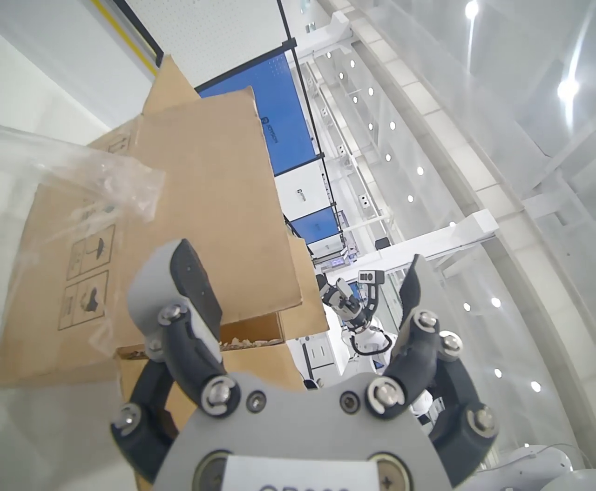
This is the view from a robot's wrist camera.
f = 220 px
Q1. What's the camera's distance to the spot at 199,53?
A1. Roughly 71.7 in.

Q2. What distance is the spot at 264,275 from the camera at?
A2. Roughly 5.5 in.

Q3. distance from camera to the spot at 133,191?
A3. Roughly 6.6 in.

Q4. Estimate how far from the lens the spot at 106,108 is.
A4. Roughly 45.9 in.

